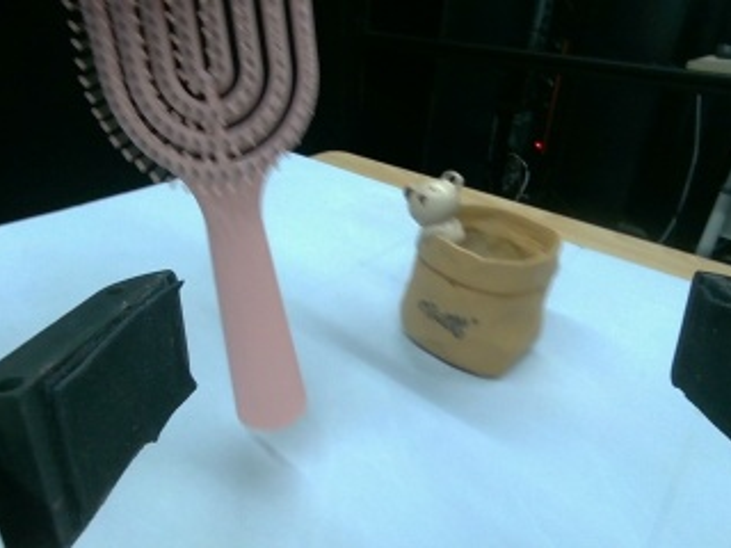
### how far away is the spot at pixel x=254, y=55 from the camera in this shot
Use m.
0.149 meters.

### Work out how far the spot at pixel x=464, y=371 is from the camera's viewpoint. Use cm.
28.5 centimeters.

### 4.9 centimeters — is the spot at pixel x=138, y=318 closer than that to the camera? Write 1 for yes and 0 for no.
0

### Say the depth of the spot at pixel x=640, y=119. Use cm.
143.8 centimeters.

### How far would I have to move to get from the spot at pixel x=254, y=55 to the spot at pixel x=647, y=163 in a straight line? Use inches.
66.7 inches.

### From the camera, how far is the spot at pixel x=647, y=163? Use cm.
153.4 centimeters.

